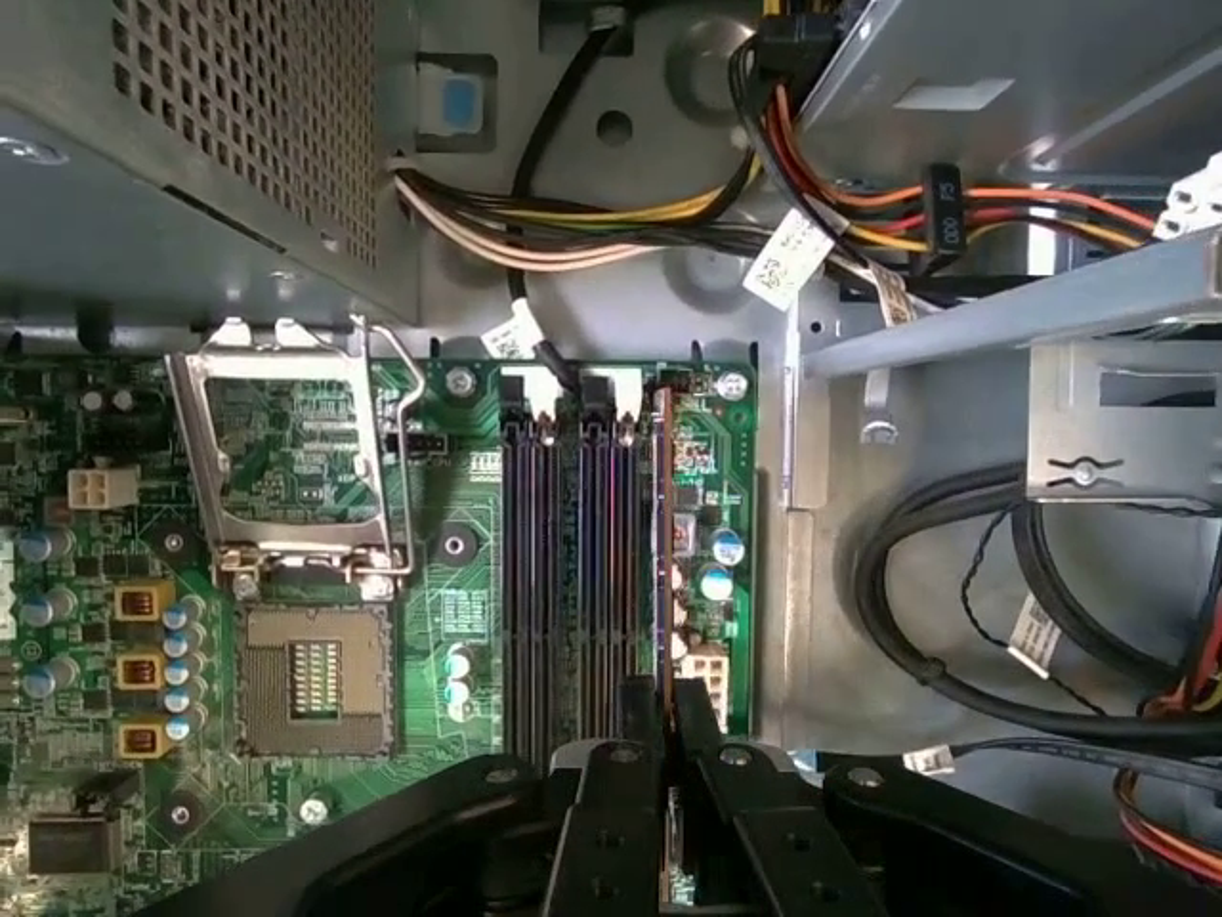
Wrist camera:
[request] Wider than 0.8 in? I mean the processor socket.
[reply] yep
[request] Camera distance of the processor socket (inches)?
[reply] approx. 8 in
[request] i need the depth for the motherboard
Give it in inches.
[reply] approx. 8 in
